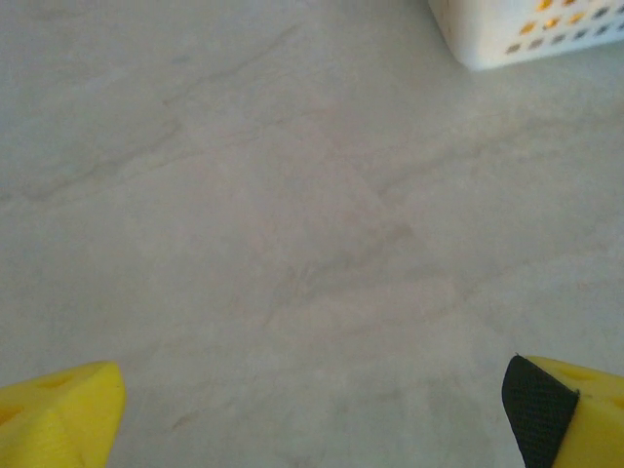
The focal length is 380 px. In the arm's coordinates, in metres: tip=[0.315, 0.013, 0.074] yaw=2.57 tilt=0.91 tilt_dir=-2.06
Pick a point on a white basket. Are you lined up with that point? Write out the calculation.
White basket: at (488, 33)
Spot straight below the gripper: (331, 393)
Gap right in the image ~ 0.079 m
Gap up in the image ~ 0.151 m
Image right, in the arm's axes = (cos(yaw), sin(yaw)) = (cos(2.57), sin(2.57)) = (-0.841, 0.541)
Image up, in the arm's axes = (-sin(yaw), cos(yaw)) = (-0.541, -0.841)
Move = gap right * image right + gap up * image up = 0.079 * (-0.841, 0.541) + 0.151 * (-0.541, -0.841) = (-0.148, -0.084) m
Target = tip + move = (0.315, 0.013) + (-0.148, -0.084) = (0.167, -0.071) m
Distance to move = sqrt((-0.148)**2 + (-0.084)**2) = 0.170 m
Lined up (within 0.02 m)? 0.170 >= 0.02, so no
